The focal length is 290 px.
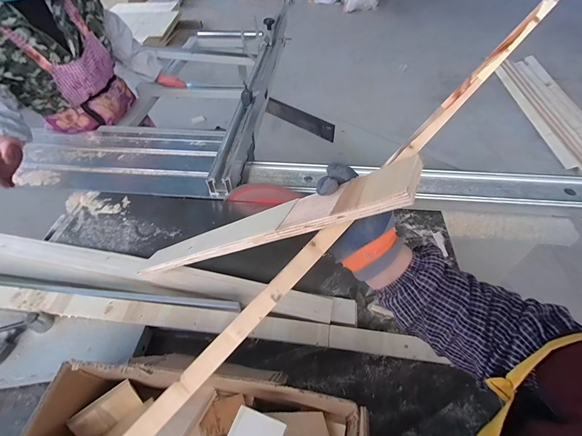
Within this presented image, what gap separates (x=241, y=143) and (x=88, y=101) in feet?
1.979

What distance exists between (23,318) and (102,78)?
2.885 feet

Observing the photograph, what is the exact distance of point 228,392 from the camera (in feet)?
1.560

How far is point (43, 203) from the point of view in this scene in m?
2.119

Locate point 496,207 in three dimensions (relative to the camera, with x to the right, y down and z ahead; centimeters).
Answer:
(73.5, -3.8, 104.9)

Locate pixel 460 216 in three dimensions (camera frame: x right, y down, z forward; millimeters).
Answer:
(593, -4, 1028)

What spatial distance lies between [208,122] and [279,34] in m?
1.253

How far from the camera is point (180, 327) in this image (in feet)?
1.857

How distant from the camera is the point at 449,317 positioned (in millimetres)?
339

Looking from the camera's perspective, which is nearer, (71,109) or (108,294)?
(108,294)

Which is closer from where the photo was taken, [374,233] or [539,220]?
[374,233]

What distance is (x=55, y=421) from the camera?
0.408 meters

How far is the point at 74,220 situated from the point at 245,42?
3.780 ft

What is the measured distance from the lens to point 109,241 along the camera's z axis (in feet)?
2.516

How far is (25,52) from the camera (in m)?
0.863

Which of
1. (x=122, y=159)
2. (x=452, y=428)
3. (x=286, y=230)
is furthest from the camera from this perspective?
(x=122, y=159)

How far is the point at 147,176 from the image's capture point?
3.096 ft

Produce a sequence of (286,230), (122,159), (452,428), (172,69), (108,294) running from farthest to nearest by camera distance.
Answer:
(172,69) → (122,159) → (108,294) → (452,428) → (286,230)

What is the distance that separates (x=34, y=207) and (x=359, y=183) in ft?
8.484

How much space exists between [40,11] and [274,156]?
1.616 meters

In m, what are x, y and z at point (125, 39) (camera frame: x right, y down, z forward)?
(-0.650, -0.700, 1.148)

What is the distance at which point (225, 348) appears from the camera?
0.305 metres
